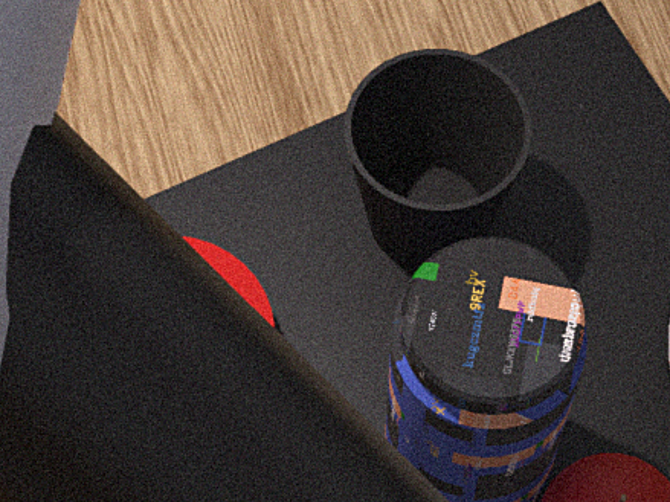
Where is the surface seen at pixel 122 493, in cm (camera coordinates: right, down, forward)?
(-3.9, 4.5, 32.9)

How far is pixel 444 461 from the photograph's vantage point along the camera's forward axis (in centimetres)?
73.6

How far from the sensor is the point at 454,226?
2.661ft

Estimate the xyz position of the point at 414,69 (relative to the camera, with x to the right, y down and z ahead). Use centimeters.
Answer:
(3.7, -8.4, 83.2)

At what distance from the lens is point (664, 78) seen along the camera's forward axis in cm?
92.2

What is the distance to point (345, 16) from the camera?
3.084 feet

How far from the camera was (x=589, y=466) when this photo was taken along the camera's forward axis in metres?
0.77

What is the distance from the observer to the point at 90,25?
93.8 cm

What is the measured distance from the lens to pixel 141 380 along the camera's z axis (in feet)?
1.07

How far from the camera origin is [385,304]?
864 mm

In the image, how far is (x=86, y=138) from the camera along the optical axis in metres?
0.91

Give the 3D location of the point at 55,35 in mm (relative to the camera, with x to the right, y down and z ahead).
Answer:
(-53, -40, 339)
